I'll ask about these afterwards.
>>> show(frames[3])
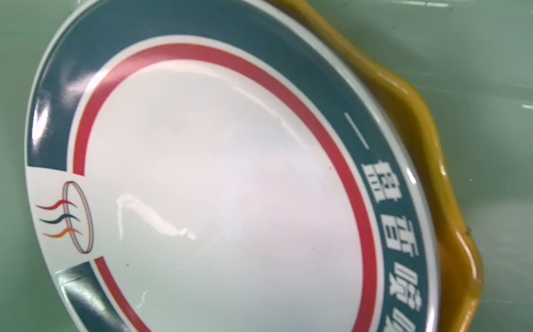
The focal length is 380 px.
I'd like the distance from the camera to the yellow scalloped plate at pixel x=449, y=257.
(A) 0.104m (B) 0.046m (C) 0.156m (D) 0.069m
A
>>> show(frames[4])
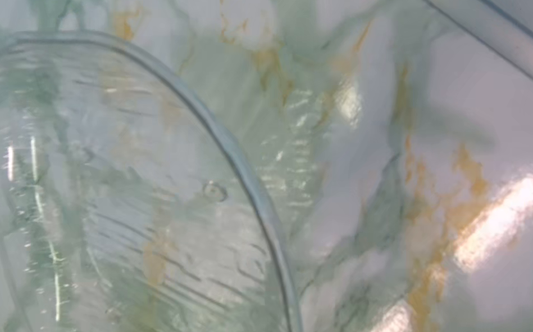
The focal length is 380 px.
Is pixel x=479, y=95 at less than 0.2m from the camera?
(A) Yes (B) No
A
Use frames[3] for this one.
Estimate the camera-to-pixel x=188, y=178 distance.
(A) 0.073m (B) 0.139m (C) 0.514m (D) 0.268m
B
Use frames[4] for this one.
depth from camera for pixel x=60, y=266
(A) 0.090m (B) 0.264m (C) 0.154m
C
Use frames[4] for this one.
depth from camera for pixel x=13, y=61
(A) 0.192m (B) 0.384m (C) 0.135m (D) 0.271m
C
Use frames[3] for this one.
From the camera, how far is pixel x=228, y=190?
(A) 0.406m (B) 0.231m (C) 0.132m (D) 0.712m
C
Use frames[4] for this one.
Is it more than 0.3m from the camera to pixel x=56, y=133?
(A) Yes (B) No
B
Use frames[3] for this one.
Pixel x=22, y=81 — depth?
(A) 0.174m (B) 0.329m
A
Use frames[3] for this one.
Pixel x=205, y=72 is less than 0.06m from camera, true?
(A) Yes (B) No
B
